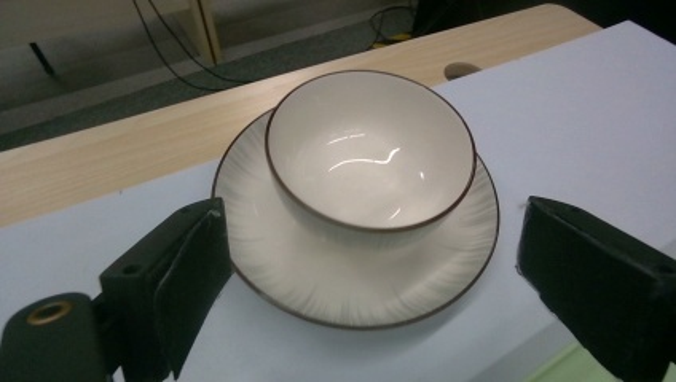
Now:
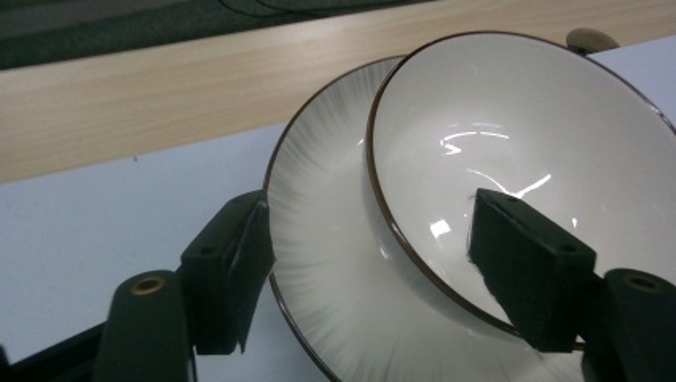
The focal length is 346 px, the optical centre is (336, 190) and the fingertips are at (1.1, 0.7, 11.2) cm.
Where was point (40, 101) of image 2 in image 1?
[41, 166]
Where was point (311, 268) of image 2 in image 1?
[256, 242]
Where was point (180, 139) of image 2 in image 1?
[154, 178]
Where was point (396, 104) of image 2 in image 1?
[284, 134]
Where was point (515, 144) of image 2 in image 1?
[372, 137]
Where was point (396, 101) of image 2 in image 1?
[283, 132]
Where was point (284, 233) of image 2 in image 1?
[235, 221]
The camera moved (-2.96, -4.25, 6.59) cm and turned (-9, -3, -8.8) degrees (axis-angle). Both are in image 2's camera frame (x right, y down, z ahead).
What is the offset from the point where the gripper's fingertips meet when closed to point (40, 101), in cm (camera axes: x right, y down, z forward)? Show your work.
In image 1: (41, 166)
Lens distortion: small
With the camera's turn undone = (41, 166) rotated by (9, 3, 8.8) degrees = (73, 69)
Disparity in x = 73 - 40 = 33 px
Pixels from centre = 73 - 336 = -263 px
Depth = (focal length · move right - pixels from centre · move ahead) / disparity = (346 · (-2.96) - (-263) · 6.59) / 33 = (-1024.16 - (-1733.17)) / 33 = 709.01 / 33 = 21.5 cm
Right of the camera ≈ -18.6 cm
Down from the camera ≈ -5.6 cm
From the fingertips = (right, down, depth) - fingertips = (-18.6, -5.6, 21.5) - (1.1, 0.7, 11.2) = (-19.7, -6.3, 10.3) cm
Between the fingers? no
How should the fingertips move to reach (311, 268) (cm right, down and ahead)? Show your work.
In image 1: (256, 242)
Lens distortion: small
With the camera's turn undone = (256, 242) rotated by (9, 3, 8.8) degrees = (273, 176)
Disparity in y = 176 - 268 = -92 px
Pixels from centre = 176 - 190 = -14 px
Depth = (focal length · move down - pixels from centre · move ahead) / disparity = (346 · (-4.25) - (-14) · 6.59) / (-92) = (-1470.5 - (-92.26)) / (-92) = -1378.24 / (-92) = 15.0 cm
Right of the camera = (x - centre x) · depth / focal length = (311 - 336) · 15.0 / 346 = -1.1 cm
Down from the camera = (y - centre y) · depth / focal length = (268 - 190) · 15.0 / 346 = 3.4 cm
From the fingertips = (right, down, depth) - fingertips = (-1.1, 3.4, 15.0) - (1.1, 0.7, 11.2) = (-2.2, 2.7, 3.8) cm
Between the fingers? no
